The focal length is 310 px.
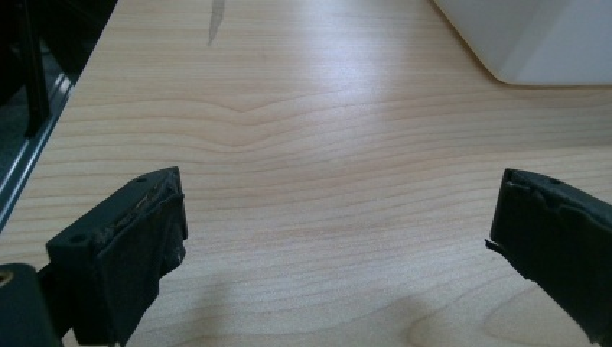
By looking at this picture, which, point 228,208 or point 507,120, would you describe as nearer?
point 228,208

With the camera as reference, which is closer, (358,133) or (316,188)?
(316,188)

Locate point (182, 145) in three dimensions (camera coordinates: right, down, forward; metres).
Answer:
(-0.057, -0.013, 0.146)

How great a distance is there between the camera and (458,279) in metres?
0.116

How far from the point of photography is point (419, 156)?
0.154m

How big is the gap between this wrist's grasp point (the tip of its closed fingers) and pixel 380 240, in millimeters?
30

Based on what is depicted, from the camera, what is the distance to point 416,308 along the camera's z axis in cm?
10.8

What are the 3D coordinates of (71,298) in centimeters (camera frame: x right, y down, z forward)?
(-4.2, 2.2, 5.5)

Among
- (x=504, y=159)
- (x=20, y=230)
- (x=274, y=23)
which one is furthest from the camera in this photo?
(x=274, y=23)

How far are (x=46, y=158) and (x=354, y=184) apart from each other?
0.442 ft

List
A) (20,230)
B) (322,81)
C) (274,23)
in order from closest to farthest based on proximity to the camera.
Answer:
(20,230), (322,81), (274,23)

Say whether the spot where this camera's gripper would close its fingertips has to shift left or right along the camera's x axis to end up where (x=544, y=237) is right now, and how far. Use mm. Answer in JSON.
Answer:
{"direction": "right", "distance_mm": 45}

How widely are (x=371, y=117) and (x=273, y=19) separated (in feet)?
0.385

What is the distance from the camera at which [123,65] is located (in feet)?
0.588

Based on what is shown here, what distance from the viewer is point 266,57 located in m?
0.197

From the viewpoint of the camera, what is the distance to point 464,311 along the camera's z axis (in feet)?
0.358

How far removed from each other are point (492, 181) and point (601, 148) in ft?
0.249

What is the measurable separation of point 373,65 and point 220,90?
3.85 inches

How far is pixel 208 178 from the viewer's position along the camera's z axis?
0.135 metres

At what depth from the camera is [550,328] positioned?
0.353ft

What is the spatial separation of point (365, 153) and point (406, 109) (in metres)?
0.045

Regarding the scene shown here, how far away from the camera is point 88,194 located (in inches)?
4.93

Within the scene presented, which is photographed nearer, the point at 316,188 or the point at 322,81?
the point at 316,188

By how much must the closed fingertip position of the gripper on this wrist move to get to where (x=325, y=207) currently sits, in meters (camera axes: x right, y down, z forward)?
(-0.002, 0.008, 0.018)

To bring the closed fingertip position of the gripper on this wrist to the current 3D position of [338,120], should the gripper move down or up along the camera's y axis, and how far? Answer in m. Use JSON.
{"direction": "up", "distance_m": 0.034}

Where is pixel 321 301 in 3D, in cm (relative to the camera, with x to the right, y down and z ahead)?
(0.6, 4.4, 10.7)

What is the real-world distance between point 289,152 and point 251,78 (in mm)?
61
